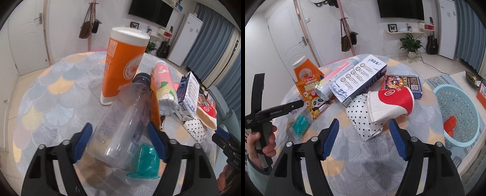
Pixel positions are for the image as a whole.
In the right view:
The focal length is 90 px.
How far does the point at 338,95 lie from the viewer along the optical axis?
7.32 inches

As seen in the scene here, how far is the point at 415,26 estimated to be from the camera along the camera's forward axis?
1.365m

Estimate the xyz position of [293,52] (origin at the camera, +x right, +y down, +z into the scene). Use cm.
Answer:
(-138.3, -88.0, 124.4)

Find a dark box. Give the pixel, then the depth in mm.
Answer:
(403, 84), 198 mm

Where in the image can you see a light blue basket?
[456, 139]

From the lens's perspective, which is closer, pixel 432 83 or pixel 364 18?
pixel 432 83

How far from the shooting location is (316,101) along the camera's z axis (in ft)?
0.745

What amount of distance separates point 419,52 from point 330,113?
7.692 feet

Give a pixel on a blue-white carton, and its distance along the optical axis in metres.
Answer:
(362, 75), 0.201 metres

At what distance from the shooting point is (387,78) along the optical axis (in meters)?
0.220

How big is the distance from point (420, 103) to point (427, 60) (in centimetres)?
204.4

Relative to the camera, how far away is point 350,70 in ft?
0.689

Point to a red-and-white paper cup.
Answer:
(391,102)

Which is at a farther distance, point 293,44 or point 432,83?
point 293,44

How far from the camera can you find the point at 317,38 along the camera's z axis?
1.269 metres

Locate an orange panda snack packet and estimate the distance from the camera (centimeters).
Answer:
[313, 98], 22.5 centimeters

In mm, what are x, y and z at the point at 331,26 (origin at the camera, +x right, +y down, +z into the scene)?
(-590, -1226, 1186)

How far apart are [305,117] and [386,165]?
0.209 meters

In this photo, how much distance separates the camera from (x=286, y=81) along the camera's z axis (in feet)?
4.763

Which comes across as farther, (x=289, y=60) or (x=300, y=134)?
(x=289, y=60)

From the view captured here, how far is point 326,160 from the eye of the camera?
14.1 centimetres

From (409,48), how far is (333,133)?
198.9 cm

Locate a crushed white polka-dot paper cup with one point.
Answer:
(363, 121)
